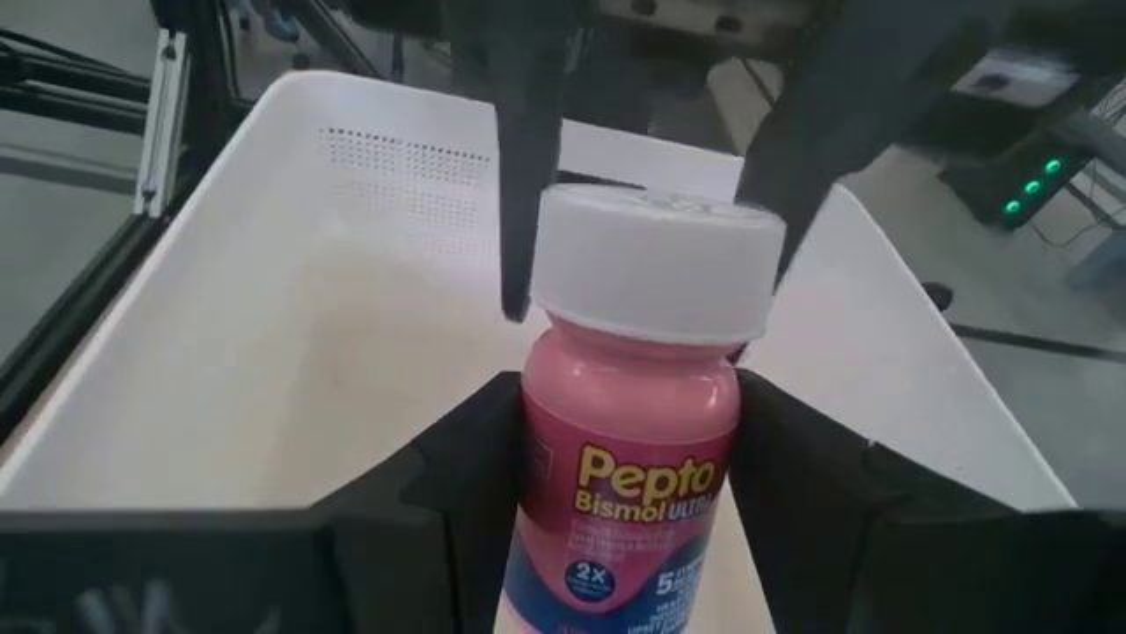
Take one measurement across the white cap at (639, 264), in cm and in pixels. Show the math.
Physical span ~ 3.7 cm
Edge pixels: (536, 250), (773, 284)
Span in the image = sqrt((773 - 536)**2 + (284 - 250)**2) = 239 px
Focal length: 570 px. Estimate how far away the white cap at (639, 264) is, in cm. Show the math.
Depth = focal length * physical span / span in the image = 570 * 3.7 / 239 = 8.8 cm
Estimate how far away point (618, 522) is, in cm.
8.7
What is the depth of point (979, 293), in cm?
222.5
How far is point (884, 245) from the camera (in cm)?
27.9
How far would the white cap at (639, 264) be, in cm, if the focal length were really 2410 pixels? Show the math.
Depth = focal length * physical span / span in the image = 2410 * 3.7 / 239 = 37.3 cm
